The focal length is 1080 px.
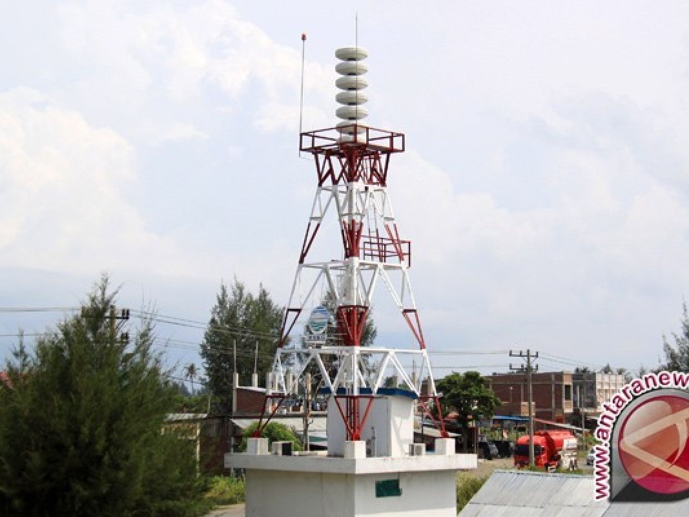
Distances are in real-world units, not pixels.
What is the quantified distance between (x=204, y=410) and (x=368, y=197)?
1129 cm

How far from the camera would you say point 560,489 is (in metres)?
32.3

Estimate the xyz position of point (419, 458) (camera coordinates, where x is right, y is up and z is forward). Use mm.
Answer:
(2317, -6181, 33384)

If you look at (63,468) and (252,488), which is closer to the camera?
(63,468)

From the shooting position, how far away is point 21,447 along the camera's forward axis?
28.0 meters

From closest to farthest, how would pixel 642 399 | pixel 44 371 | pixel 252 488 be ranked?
pixel 642 399 < pixel 44 371 < pixel 252 488

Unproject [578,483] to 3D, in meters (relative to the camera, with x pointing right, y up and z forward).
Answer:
(6.98, -6.70, 32.18)

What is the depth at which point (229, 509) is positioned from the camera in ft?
157

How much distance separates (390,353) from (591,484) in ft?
24.8

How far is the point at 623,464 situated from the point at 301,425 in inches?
1358

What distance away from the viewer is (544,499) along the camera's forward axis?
32158 mm

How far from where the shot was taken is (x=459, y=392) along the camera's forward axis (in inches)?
2878

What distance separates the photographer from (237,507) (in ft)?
160

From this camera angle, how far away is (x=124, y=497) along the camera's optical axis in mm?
27873

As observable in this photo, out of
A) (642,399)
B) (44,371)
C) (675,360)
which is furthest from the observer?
(675,360)

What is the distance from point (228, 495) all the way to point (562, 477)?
21210 mm

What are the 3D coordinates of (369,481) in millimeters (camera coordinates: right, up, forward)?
(753, -6667, 32275)

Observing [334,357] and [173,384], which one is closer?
[173,384]

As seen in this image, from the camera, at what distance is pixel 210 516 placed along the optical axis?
38.1 metres

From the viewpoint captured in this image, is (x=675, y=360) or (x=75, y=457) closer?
(x=75, y=457)

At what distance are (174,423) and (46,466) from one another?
5.62 metres

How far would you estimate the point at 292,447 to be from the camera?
35895mm

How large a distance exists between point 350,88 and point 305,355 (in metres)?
28.3
